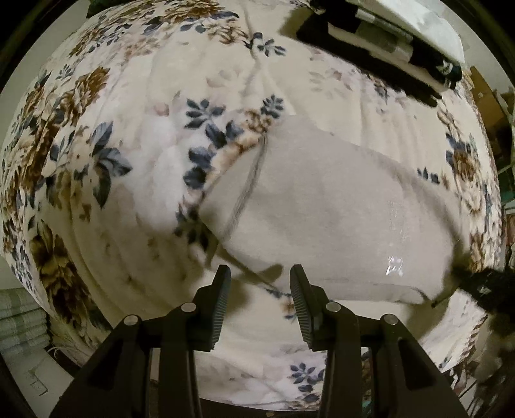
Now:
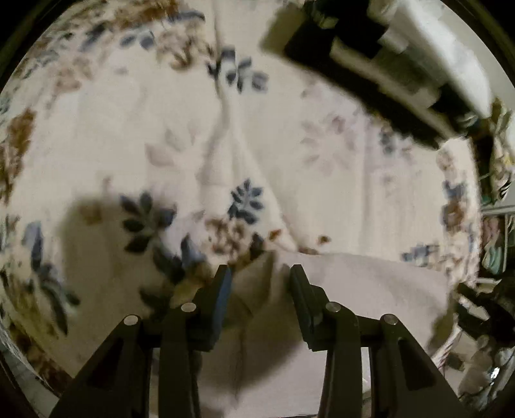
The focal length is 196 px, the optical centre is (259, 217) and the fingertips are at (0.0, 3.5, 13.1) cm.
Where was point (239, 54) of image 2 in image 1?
[265, 36]
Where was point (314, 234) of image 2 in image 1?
[322, 128]
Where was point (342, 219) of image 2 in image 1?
[344, 124]
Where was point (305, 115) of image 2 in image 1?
[312, 69]
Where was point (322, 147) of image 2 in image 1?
[325, 84]
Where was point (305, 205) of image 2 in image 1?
[314, 112]
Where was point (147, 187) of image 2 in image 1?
[205, 97]
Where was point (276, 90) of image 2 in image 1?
[292, 55]
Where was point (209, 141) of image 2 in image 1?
[248, 76]
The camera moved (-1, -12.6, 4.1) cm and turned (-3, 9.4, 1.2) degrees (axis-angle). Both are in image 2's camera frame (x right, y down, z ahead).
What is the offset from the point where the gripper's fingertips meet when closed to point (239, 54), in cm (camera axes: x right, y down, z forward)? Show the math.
Same point in image 1: (265, 36)
Lens distortion: too large to triangulate
Depth by eye: about 15.8 cm
Right of the camera: about -2.2 cm
Down from the camera: about -17.8 cm
From the fingertips = (right, down, depth) - fingertips = (-2.2, -17.8, 15.8) - (0.0, 3.5, 13.1) = (-2.2, -21.3, 2.7) cm
Between the fingers? no
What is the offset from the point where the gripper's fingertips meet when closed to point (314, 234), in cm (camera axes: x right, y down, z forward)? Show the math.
Same point in image 1: (322, 128)
Lens distortion: too large to triangulate
Depth by eye: about 16.1 cm
Right of the camera = (x - centre x) * depth / focal length = (314 - 259) * 16.1 / 196 = 4.5 cm
Down from the camera = (y - centre y) * depth / focal length = (234 - 217) * 16.1 / 196 = 1.4 cm
From the fingertips = (right, down, depth) - fingertips = (4.5, 1.4, 16.1) - (0.0, 3.5, 13.1) = (4.5, -2.1, 3.0) cm
Between the fingers? no
